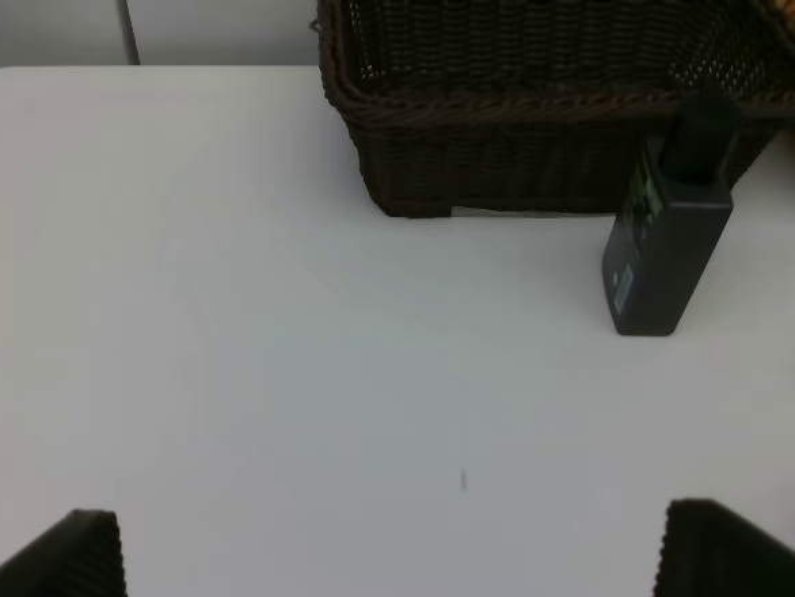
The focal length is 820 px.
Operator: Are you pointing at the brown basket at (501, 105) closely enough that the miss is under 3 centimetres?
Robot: no
